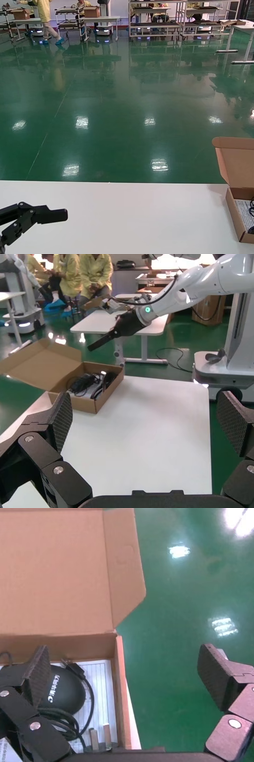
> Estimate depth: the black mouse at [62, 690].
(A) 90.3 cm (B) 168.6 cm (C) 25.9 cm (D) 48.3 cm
(C)
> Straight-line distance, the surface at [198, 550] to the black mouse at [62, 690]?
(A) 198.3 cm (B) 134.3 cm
(B)
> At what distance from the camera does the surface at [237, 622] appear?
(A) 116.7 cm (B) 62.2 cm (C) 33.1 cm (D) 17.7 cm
(A)
